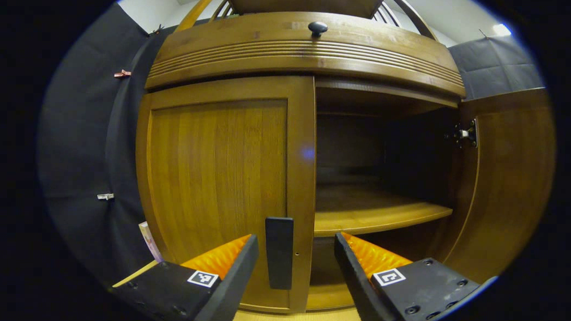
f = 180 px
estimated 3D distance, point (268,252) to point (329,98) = 27.9 cm.
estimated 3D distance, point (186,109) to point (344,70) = 21.8 cm.
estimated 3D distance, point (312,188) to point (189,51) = 29.5 cm.
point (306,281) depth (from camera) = 21.4 cm.
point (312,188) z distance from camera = 20.1 cm.
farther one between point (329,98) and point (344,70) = Point (329,98).
